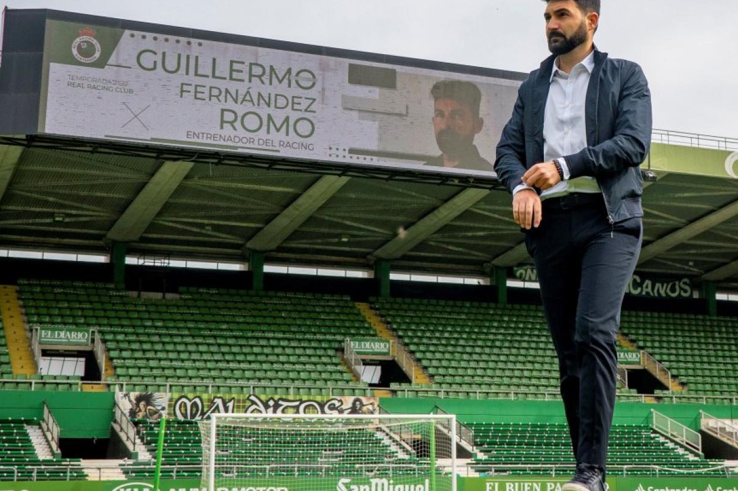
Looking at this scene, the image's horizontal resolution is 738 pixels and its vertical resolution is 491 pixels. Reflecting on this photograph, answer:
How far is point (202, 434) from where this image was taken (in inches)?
764

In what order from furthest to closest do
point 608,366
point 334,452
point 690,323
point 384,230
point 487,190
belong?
1. point 690,323
2. point 384,230
3. point 487,190
4. point 334,452
5. point 608,366

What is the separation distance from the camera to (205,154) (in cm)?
2147

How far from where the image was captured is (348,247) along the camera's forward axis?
103ft

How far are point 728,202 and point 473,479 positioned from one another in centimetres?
1251

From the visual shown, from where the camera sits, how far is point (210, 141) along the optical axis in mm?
21055

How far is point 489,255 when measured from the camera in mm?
33026

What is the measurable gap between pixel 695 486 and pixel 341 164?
450 inches

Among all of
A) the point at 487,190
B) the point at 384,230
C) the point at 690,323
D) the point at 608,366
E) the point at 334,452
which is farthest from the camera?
the point at 690,323

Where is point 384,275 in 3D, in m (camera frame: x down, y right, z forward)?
(0.99, 0.53, 32.69)

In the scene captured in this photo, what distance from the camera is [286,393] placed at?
2467cm

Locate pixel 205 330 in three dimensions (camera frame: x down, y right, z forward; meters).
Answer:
(2.39, -4.64, 27.82)

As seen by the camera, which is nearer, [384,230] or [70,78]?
[70,78]

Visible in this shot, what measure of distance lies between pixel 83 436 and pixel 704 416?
1727 cm

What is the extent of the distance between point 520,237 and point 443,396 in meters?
6.56

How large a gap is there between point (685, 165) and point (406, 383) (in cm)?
1004

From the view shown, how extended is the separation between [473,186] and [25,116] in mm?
10545

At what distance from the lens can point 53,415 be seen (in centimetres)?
2260

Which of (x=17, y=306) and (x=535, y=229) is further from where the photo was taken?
(x=17, y=306)

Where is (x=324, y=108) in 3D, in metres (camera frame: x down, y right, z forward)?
(-3.07, -1.00, 21.90)

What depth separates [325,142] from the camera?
71.7ft

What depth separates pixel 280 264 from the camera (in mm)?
32173

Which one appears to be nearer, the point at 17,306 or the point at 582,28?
the point at 582,28
